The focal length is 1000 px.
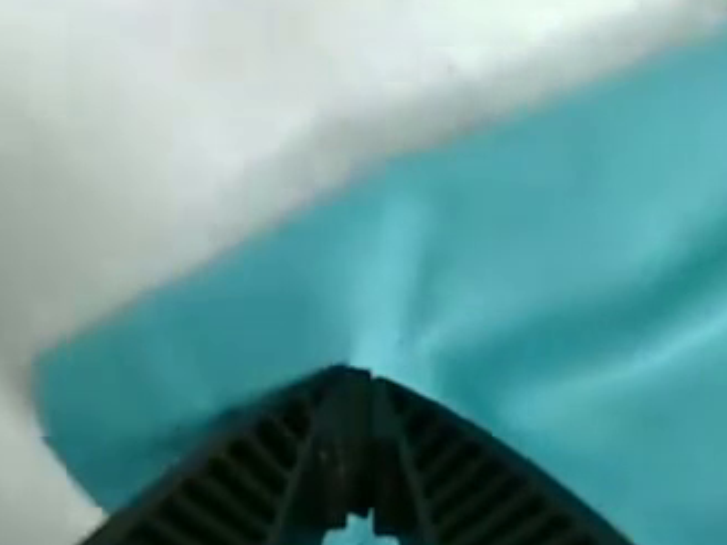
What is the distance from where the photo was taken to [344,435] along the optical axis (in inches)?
4.63

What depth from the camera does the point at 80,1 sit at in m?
0.12

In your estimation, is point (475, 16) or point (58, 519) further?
point (58, 519)

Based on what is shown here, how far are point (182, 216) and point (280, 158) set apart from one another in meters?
0.01

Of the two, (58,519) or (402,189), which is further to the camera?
(58,519)

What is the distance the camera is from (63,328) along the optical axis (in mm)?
136

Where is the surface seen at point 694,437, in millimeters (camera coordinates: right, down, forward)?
(46, 23, 136)

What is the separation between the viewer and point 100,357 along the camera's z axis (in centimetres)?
13.8

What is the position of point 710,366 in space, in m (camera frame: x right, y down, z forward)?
(0.047, 0.013, 0.133)

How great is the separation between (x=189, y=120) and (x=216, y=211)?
0.49 inches

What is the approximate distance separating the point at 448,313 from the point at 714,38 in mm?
47

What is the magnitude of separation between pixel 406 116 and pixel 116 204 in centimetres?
3.8

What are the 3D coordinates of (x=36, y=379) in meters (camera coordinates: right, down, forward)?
(-0.045, 0.015, 0.141)

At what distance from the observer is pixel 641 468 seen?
13.8 centimetres

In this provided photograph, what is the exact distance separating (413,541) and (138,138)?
0.06 m

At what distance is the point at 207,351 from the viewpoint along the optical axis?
13.3cm

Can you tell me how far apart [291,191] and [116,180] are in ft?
0.07

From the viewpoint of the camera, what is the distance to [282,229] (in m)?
0.13

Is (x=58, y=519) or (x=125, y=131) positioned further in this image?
(x=58, y=519)

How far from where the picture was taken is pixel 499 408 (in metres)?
0.13

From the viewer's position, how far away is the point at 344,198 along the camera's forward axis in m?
0.12
